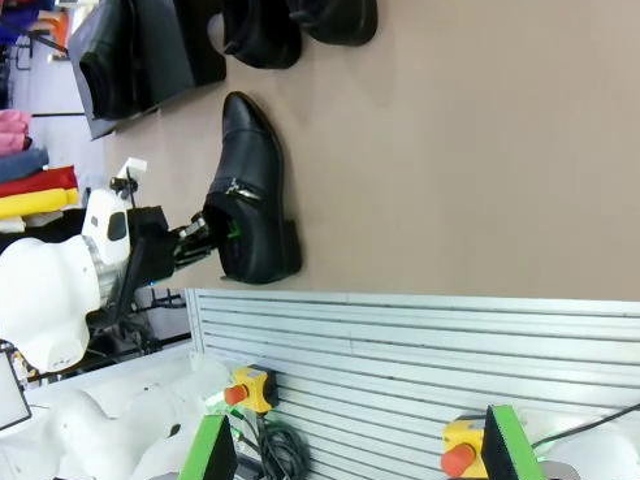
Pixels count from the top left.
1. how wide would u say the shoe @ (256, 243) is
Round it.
Approx. 10 centimetres
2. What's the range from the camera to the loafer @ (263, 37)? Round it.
Approx. 51 centimetres
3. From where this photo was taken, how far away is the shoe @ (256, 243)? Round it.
Approx. 59 centimetres
